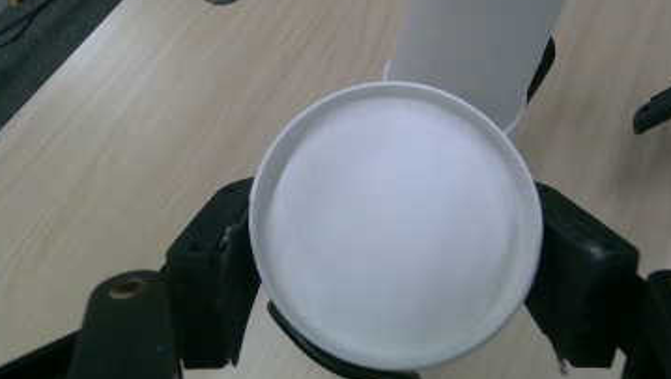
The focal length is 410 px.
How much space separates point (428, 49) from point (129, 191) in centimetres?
26.6

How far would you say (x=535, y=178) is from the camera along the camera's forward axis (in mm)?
302

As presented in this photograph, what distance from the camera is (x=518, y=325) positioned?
268 mm

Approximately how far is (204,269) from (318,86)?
0.293 metres

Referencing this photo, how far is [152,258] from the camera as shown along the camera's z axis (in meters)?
0.303

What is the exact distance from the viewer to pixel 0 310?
0.975ft

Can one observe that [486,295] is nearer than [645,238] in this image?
Yes

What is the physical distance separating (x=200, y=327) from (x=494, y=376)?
9.58 inches

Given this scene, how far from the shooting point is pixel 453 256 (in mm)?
79

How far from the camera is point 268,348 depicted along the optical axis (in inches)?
10.84

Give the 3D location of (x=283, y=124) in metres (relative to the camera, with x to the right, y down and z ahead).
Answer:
(-0.043, -0.054, 0.334)

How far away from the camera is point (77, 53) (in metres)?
0.377

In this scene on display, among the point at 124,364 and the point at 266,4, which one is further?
the point at 266,4

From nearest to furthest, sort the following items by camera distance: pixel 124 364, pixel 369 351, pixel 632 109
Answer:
1. pixel 124 364
2. pixel 369 351
3. pixel 632 109

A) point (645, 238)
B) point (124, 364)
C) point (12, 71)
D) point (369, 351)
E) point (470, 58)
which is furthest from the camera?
point (12, 71)

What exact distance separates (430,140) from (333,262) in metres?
0.032

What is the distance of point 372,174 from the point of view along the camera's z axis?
0.083 m

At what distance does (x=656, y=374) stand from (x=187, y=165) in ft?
1.046

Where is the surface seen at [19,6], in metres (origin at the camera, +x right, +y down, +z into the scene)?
(-1.019, -0.592, 1.309)

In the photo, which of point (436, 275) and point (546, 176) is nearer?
point (436, 275)

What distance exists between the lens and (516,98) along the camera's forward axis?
0.579 feet

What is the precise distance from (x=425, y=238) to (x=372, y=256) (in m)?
0.011

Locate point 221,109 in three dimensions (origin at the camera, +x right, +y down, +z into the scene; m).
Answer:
(-0.096, -0.068, 0.344)
